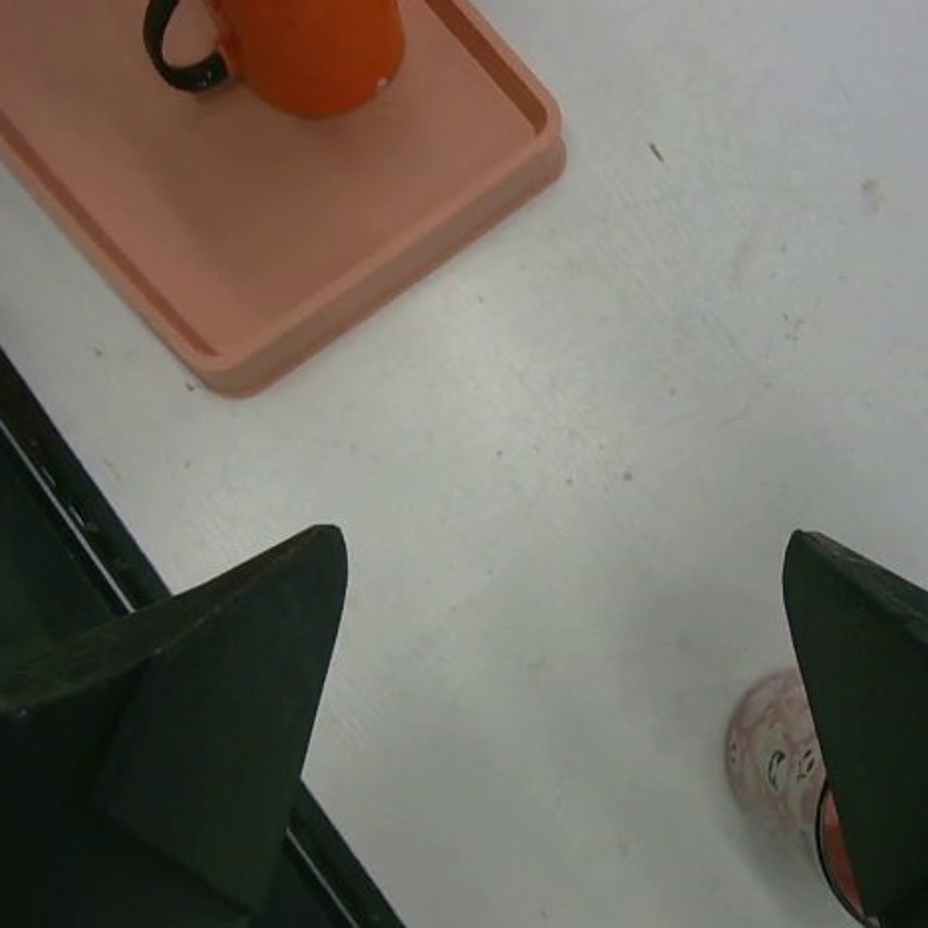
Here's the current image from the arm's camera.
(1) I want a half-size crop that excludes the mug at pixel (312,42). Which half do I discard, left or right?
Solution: left
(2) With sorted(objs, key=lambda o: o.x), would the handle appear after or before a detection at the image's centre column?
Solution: before
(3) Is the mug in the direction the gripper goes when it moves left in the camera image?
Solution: yes
